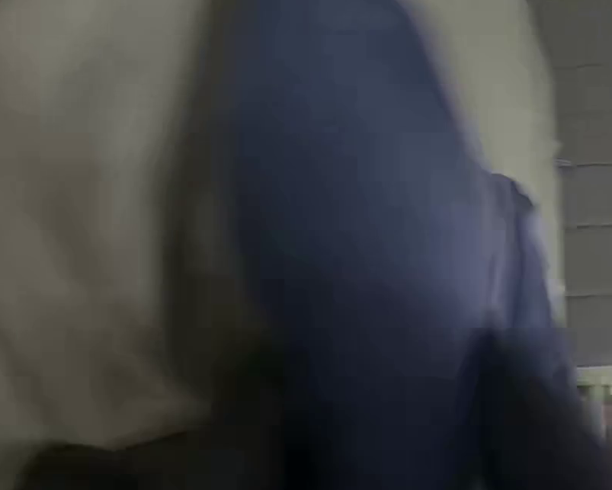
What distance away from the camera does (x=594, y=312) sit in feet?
2.745

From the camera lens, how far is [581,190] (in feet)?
2.933

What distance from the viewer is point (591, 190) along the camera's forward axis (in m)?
0.881

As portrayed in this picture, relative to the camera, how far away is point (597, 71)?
35.97 inches

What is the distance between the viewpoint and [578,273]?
870mm

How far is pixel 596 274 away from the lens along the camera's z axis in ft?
2.779

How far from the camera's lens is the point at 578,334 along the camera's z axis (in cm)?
84.8

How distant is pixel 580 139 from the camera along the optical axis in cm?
91.3
